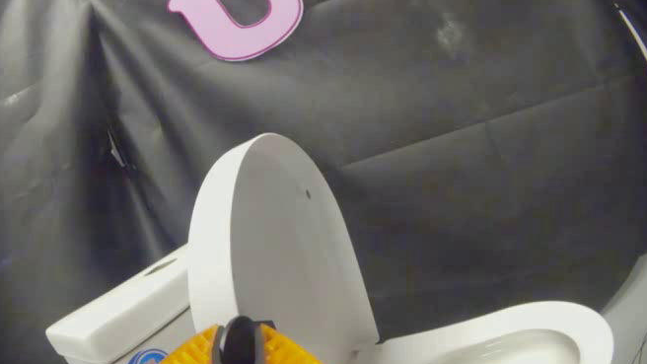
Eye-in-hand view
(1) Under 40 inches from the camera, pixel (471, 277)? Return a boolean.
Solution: true
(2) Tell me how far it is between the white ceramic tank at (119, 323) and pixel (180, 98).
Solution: approximately 28.1 inches
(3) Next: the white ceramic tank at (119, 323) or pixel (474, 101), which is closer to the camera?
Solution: the white ceramic tank at (119, 323)
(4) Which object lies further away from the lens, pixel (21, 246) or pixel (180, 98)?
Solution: pixel (180, 98)
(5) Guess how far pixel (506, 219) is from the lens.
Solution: approximately 24.2 inches
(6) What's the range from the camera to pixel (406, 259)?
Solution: approximately 27.7 inches
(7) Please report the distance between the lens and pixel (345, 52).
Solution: approximately 25.2 inches
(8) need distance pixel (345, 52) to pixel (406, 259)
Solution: approximately 20.8 inches
